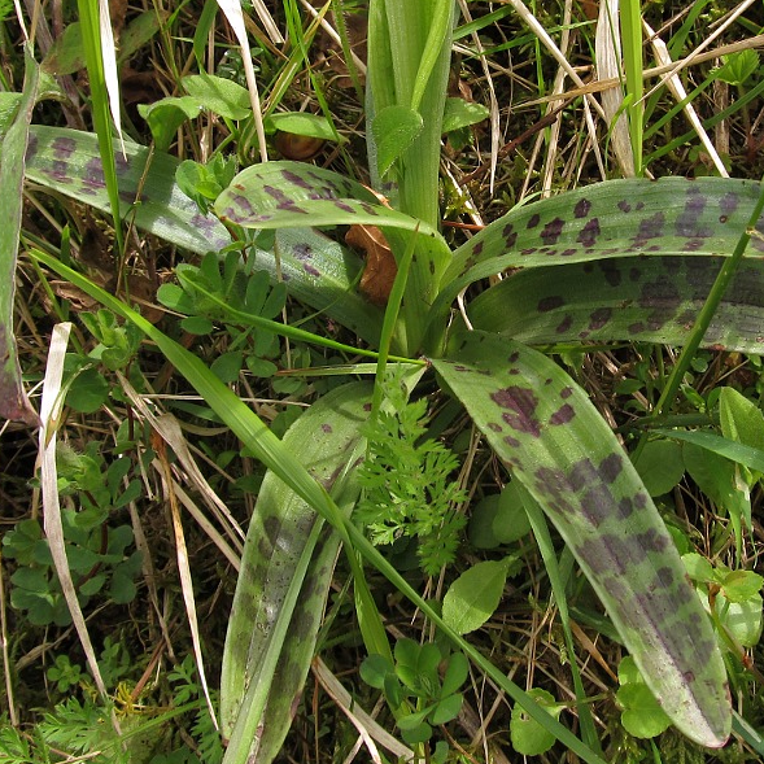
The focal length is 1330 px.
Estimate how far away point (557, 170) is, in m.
0.356
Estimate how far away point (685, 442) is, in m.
0.314
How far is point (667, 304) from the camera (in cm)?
31.0
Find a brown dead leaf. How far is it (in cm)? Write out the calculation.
Position in the image: (374, 261)
Edges: (363, 226), (384, 304)
Apparent span = sqrt((384 - 363)**2 + (304 - 226)**2) = 81 px
Physical span ~ 2.0 cm
Distance from the camera = focal length * physical span / apparent span = 1330 * 2.0 / 81 = 32.8 cm
